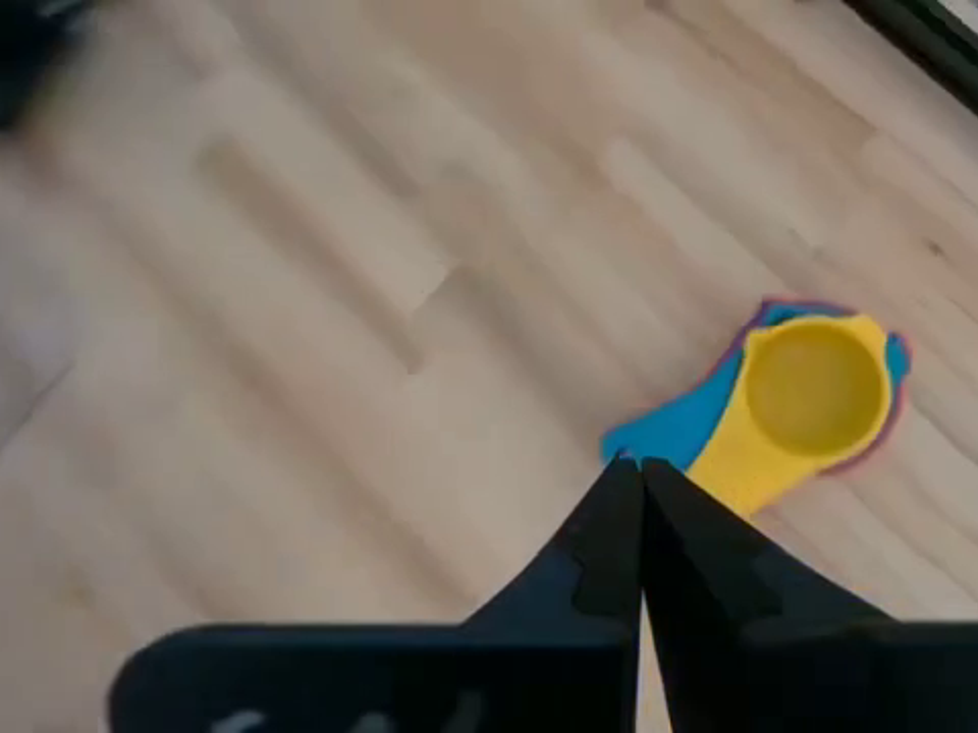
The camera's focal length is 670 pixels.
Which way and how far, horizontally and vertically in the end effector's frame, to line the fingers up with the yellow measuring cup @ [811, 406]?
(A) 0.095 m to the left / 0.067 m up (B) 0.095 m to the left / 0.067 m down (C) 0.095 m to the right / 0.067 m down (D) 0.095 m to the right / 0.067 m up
C
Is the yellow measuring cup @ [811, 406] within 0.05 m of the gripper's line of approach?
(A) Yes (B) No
B
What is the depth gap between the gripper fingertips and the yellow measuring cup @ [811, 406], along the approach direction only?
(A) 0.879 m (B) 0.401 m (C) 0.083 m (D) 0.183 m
D
